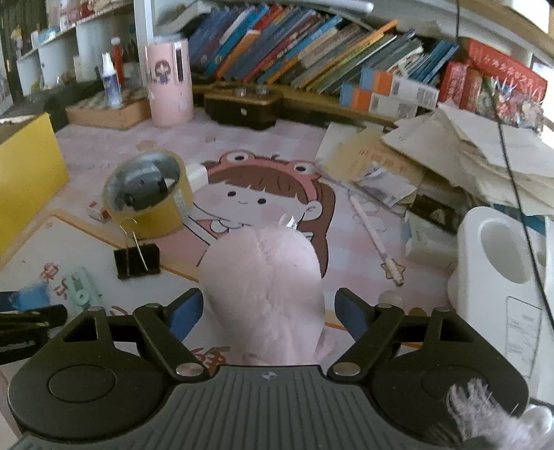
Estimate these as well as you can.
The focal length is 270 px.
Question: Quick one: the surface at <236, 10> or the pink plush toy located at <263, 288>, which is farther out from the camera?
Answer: surface at <236, 10>

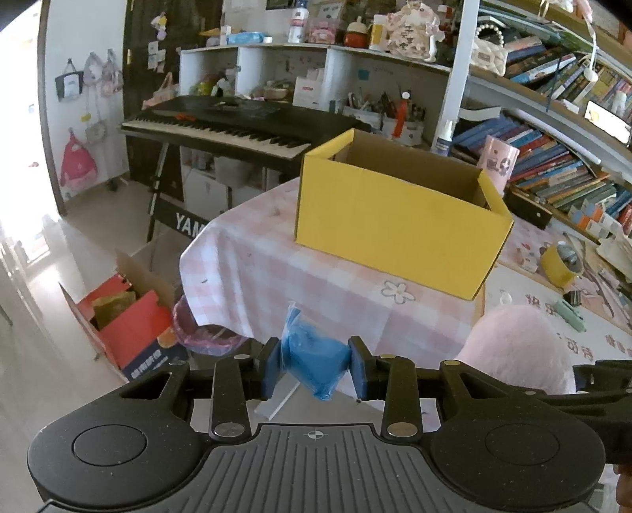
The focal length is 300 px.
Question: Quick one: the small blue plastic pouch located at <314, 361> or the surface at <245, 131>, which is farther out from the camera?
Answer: surface at <245, 131>

